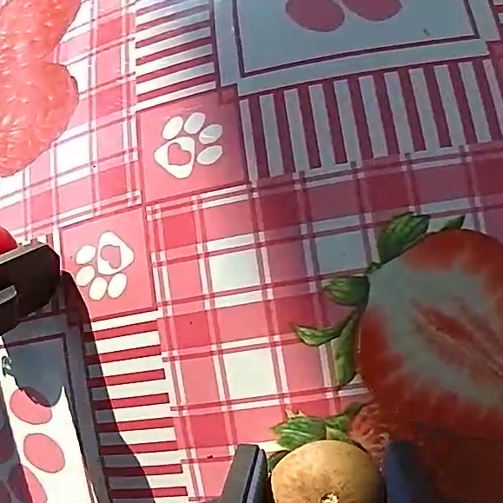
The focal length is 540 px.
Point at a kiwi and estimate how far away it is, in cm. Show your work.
Pixel: (327, 487)
Edge pixels: (269, 497), (382, 497)
Apparent size = 382 − 269 = 113 px
Actual size ≈ 2.3 cm
Distance = focal length × actual size / apparent size = 540 × 2.3 / 113 = 11.0 cm
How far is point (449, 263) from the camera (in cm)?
12.2
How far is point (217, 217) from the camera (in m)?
0.130
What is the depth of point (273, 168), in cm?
12.9
